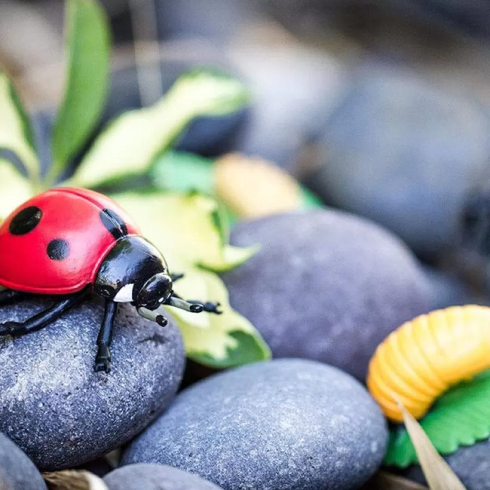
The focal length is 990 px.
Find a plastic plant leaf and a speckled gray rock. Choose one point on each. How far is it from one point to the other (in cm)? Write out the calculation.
Plastic plant leaf: pixel (158, 126), depth ≈ 34.9 cm
Speckled gray rock: pixel (326, 286), depth ≈ 31.8 cm
Gap in the image plane ≈ 7.9 cm
Depth gap = 34.9 − 31.8 = 3.1 cm
Distance = √(gap in the image plane² + depth gap²) = √(7.9² + 3.1²) = 8.5 cm
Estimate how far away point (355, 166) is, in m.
0.469
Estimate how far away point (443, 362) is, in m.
0.275
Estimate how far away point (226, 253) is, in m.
0.310
